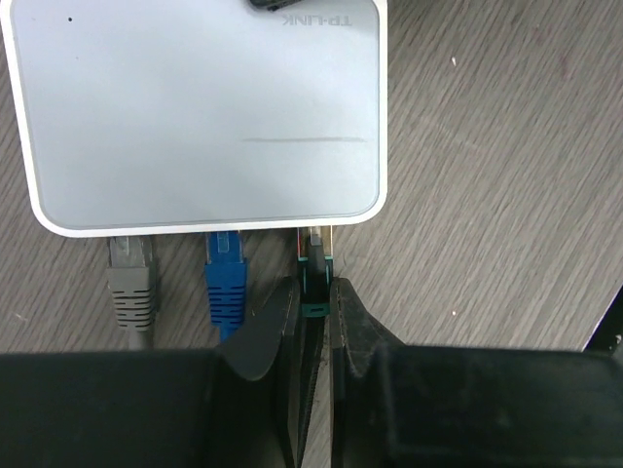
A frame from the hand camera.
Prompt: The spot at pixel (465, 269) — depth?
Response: 15.8 cm.

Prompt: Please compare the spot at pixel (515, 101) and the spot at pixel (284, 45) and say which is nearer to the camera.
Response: The spot at pixel (284, 45).

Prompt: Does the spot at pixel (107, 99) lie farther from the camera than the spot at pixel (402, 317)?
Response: No.

